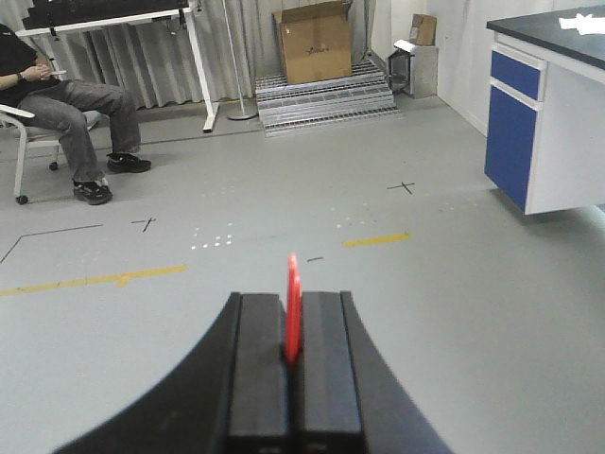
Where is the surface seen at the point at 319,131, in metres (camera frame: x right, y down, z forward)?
(0.182, -0.495, 3.119)

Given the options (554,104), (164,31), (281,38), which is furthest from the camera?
(164,31)

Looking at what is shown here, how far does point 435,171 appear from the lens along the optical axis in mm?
2409

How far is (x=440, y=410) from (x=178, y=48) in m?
3.409

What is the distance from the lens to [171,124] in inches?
143.36

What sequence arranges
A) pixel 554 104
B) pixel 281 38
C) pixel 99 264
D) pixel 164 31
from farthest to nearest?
pixel 164 31
pixel 281 38
pixel 99 264
pixel 554 104

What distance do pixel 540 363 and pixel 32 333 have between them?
1660 mm

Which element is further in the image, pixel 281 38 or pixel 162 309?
pixel 281 38

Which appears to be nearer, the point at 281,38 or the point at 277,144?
the point at 277,144

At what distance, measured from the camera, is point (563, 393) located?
1221mm

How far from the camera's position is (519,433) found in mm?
1141

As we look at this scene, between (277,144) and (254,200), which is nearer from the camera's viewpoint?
(254,200)

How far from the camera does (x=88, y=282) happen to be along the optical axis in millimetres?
1915

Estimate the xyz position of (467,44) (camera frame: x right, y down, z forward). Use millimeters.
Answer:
(1049, -962, 2808)

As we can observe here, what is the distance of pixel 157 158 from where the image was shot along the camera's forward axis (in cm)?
304.3

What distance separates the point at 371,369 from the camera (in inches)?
3.60

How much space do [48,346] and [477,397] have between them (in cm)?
137.3

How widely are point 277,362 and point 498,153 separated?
6.857ft

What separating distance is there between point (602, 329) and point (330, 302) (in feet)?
5.259

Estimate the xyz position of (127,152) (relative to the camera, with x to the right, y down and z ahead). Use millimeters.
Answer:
(-997, -321, 2833)

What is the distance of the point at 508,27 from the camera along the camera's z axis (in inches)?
67.81

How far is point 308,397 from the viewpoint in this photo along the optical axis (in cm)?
8.3

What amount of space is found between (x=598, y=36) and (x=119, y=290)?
1.874 m
